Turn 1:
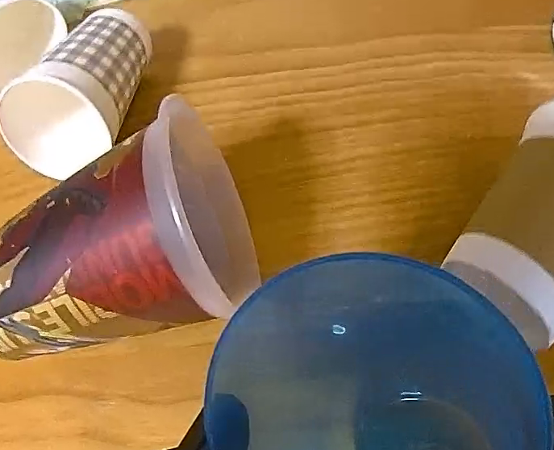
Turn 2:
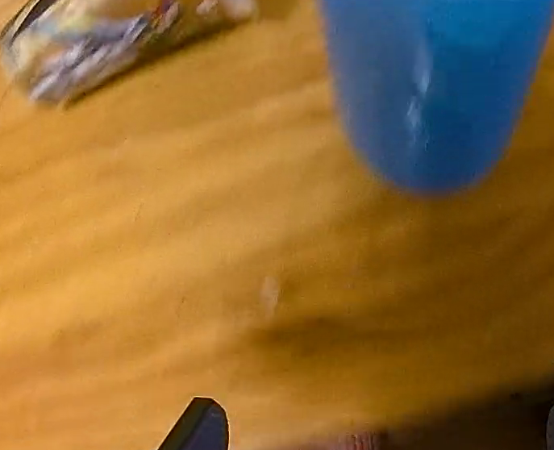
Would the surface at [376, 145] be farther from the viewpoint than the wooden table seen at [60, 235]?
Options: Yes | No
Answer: No
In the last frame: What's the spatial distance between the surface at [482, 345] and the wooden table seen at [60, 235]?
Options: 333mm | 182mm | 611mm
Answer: 182mm
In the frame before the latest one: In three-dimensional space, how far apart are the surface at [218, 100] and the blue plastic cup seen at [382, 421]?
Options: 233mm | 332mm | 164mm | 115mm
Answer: 233mm
